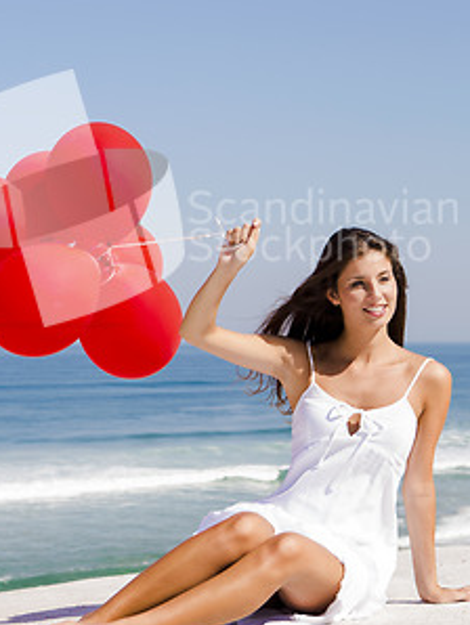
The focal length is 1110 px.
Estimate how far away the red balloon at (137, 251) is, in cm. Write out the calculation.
Endpoints: (111, 248), (162, 271)
Physical size ≈ 24.4 cm
Size in pixels = √((162 - 111)² + (271 - 248)²) = 56 px
Distance from the camera = focal length · physical size / size in pixels = 1110 · 24.4 / 56 = 483.6 cm
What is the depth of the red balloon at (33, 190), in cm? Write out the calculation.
Endpoints: (28, 156), (32, 240)
Physical size ≈ 35.7 cm
Size in pixels = √((32 - 28)² + (240 - 156)²) = 84 px
Distance from the camera = focal length · physical size / size in pixels = 1110 · 35.7 / 84 = 471.8 cm
